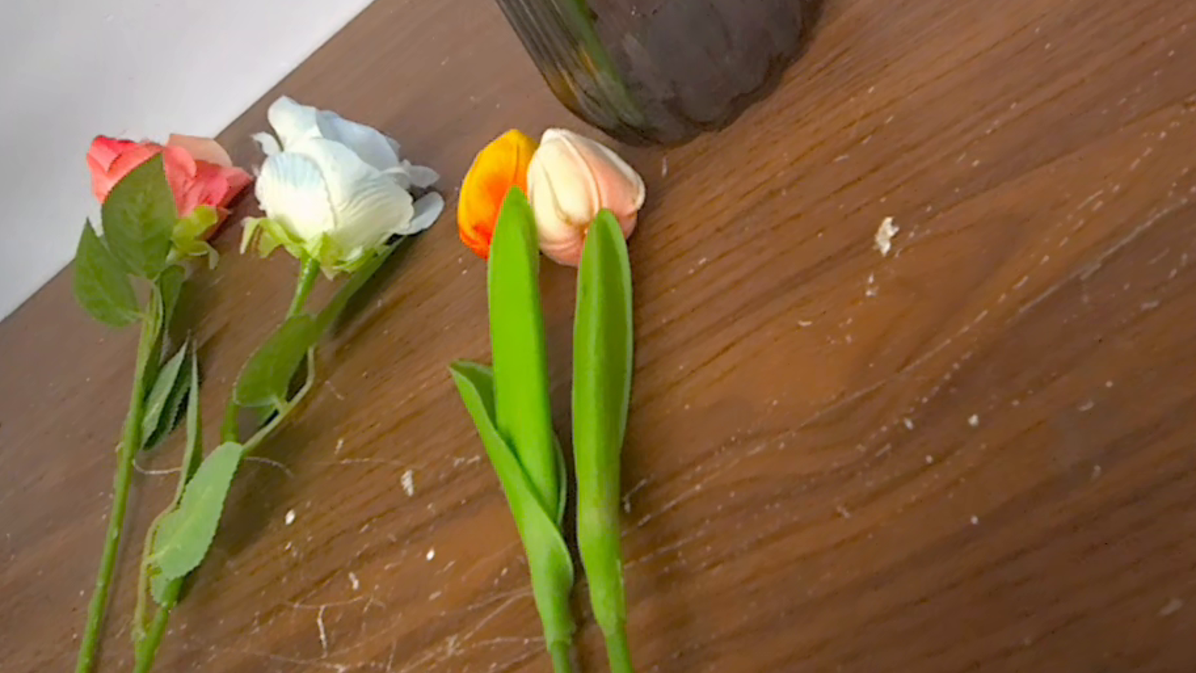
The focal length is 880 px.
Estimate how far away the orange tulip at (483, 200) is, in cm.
30.0
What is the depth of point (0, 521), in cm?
46.7
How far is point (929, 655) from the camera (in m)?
0.17
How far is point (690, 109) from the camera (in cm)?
28.4
